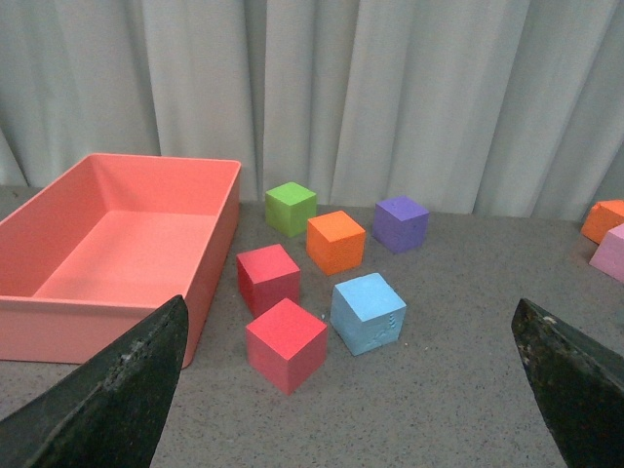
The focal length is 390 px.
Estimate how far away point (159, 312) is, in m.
0.090
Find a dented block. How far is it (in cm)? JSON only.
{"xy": [367, 317], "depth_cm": 40.7}
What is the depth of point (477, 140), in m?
0.646
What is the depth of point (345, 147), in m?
0.655
